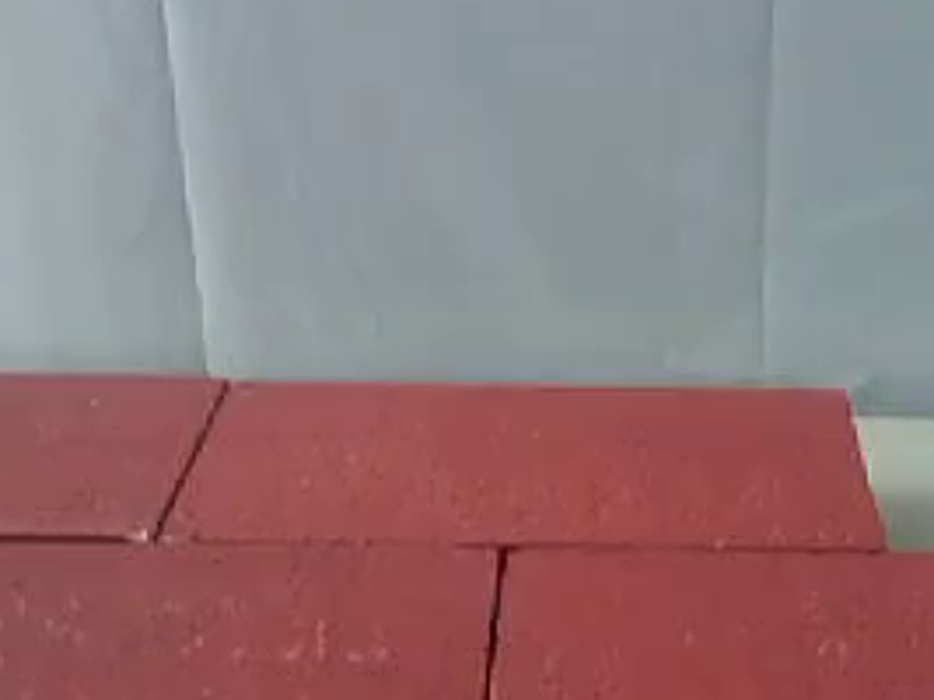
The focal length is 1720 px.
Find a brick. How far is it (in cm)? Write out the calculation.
Pixel: (348, 463)
Edge pixels: (198, 461), (863, 470)
Size in pixels = √((863 - 198)² + (470 - 461)²) = 665 px
Actual size ≈ 23.3 cm
Depth = focal length × actual size / size in pixels = 1720 × 23.3 / 665 = 60.3 cm
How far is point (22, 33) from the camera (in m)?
0.709
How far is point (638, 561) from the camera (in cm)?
55.1
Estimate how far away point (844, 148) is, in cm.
71.7
